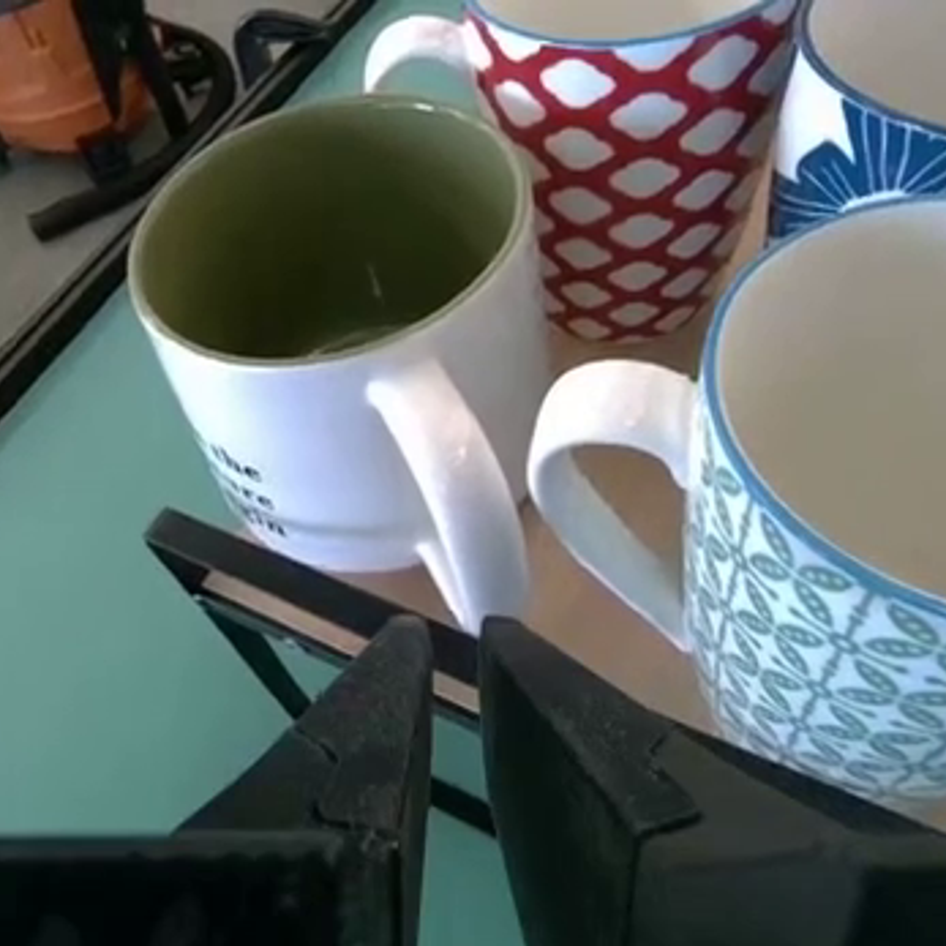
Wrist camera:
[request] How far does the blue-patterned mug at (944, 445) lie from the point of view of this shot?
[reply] Approx. 162 millimetres
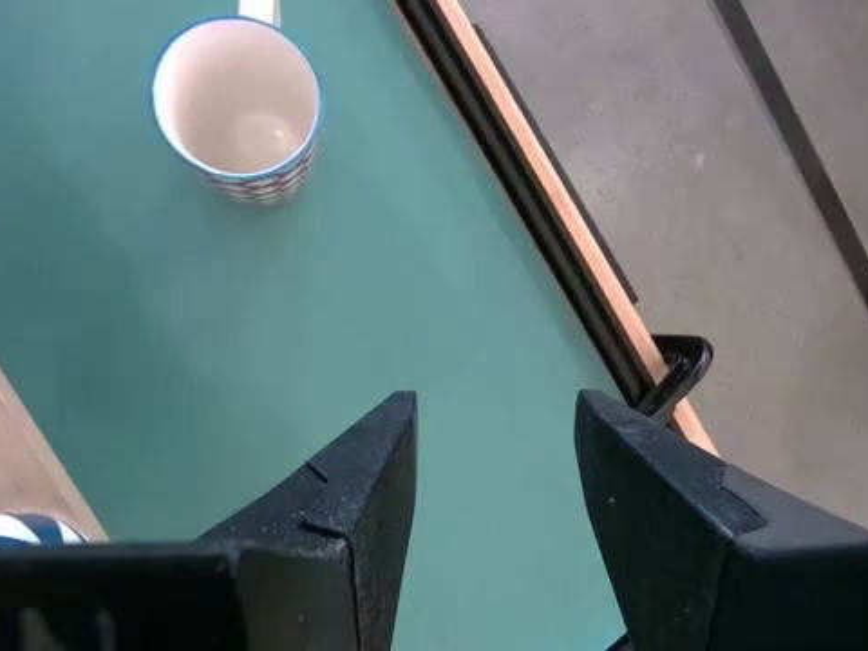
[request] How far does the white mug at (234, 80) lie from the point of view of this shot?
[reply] Approx. 351 millimetres
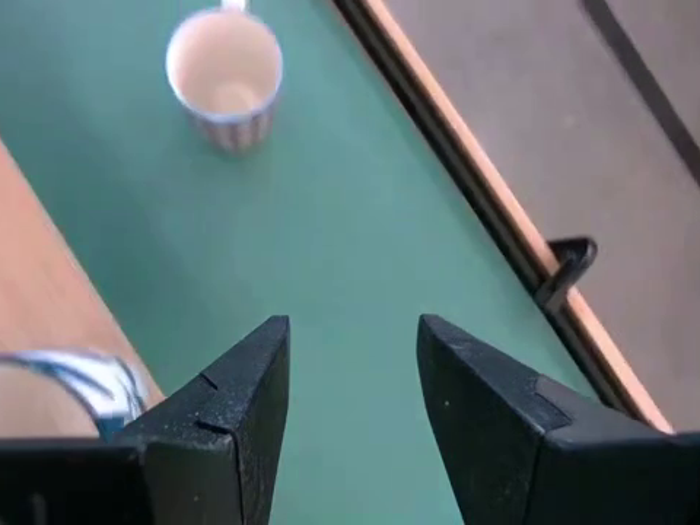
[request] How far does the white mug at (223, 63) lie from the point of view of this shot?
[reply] Approx. 394 millimetres
